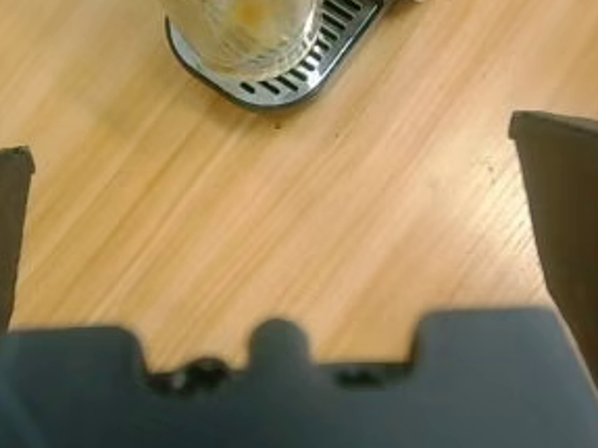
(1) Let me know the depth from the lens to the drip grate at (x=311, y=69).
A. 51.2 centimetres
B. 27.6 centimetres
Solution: B.
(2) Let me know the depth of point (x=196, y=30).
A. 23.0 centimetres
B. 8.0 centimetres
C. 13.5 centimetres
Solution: A.
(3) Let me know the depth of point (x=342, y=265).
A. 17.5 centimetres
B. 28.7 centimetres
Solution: B.
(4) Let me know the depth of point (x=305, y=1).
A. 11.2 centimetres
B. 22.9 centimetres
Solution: B.
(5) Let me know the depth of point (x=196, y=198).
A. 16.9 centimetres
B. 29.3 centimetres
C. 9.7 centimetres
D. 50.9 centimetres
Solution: B.
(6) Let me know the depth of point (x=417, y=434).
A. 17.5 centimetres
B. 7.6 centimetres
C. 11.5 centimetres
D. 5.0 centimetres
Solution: D.
